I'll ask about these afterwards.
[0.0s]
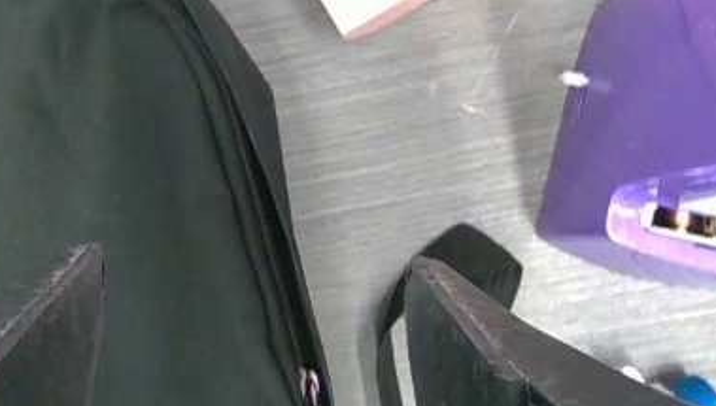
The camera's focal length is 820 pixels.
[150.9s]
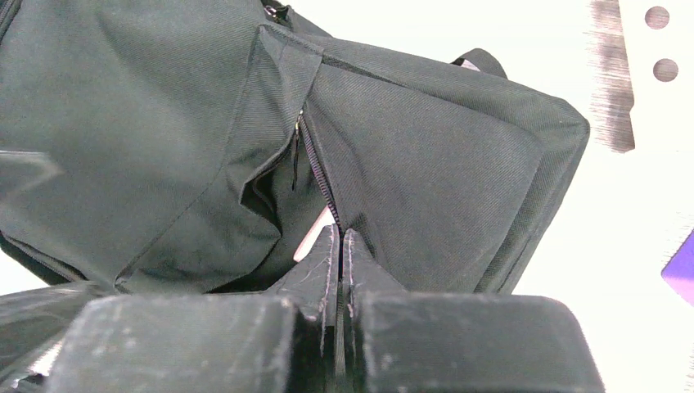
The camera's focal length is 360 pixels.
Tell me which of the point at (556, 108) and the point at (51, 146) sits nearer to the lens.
the point at (556, 108)

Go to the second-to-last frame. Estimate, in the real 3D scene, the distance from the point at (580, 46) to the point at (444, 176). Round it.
~8 centimetres

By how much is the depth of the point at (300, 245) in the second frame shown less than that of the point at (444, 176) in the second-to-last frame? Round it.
12 centimetres

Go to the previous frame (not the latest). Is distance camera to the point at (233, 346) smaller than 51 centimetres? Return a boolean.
true

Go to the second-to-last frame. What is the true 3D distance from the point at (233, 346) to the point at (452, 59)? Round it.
~17 centimetres

